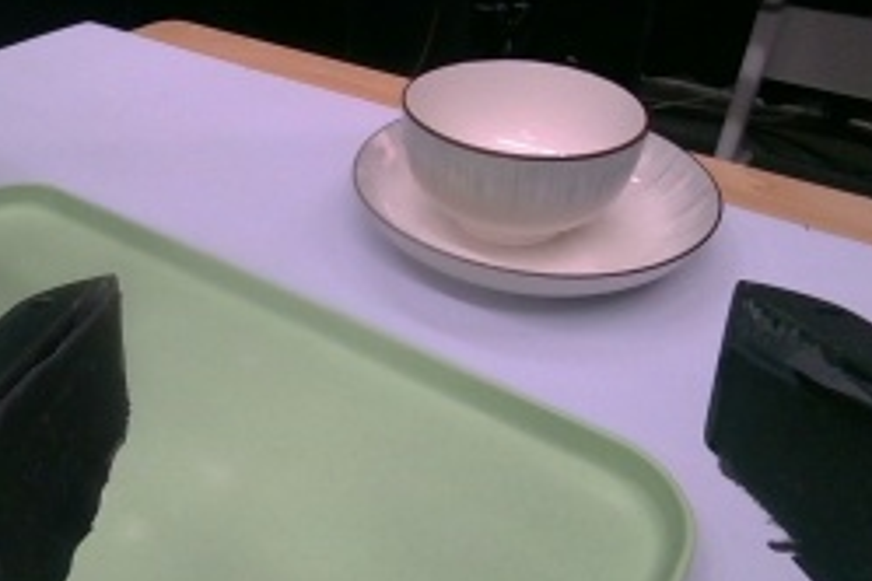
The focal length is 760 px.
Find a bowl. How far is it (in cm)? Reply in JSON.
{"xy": [527, 131], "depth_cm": 39.8}
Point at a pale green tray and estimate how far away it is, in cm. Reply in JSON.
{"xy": [383, 540], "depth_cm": 24.6}
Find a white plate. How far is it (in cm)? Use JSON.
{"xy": [625, 250], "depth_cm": 36.6}
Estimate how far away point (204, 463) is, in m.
0.272
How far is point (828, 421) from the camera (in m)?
0.074
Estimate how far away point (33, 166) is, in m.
0.466
